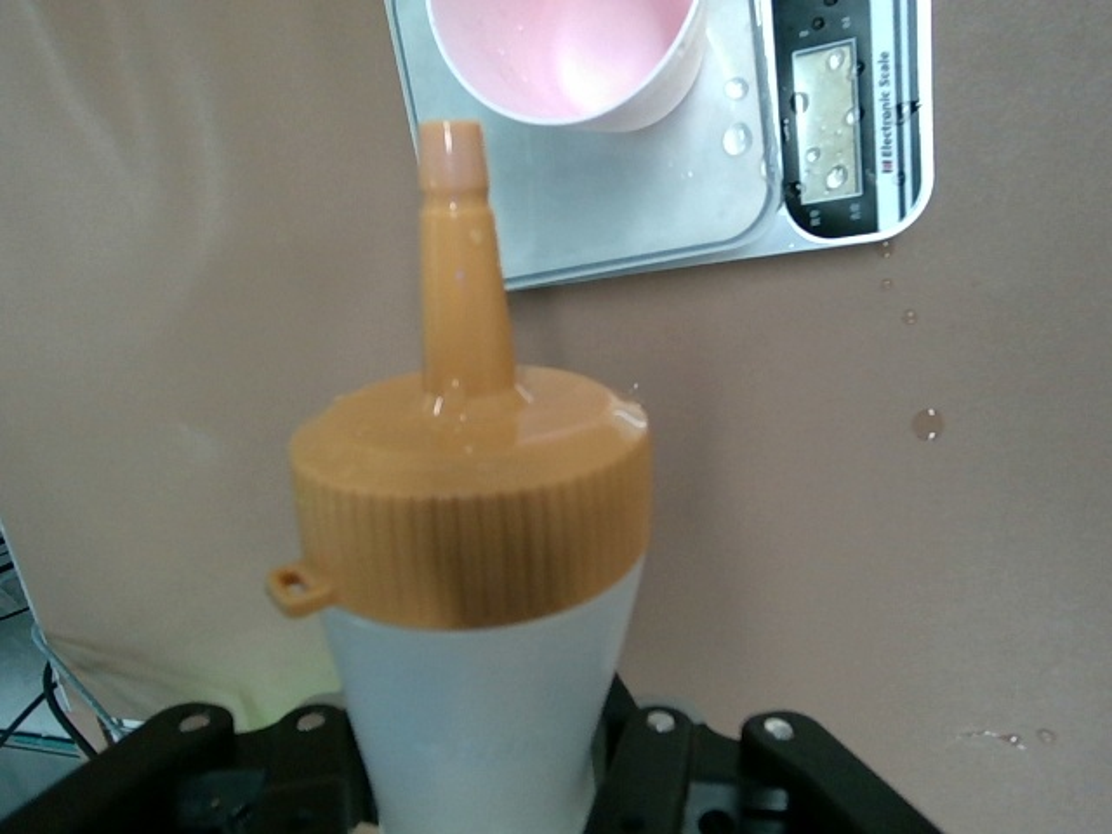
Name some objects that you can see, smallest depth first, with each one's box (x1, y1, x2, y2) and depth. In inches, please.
1. electronic scale: [386, 0, 933, 288]; 9.8 in
2. white cup: [426, 0, 709, 130]; 10.1 in

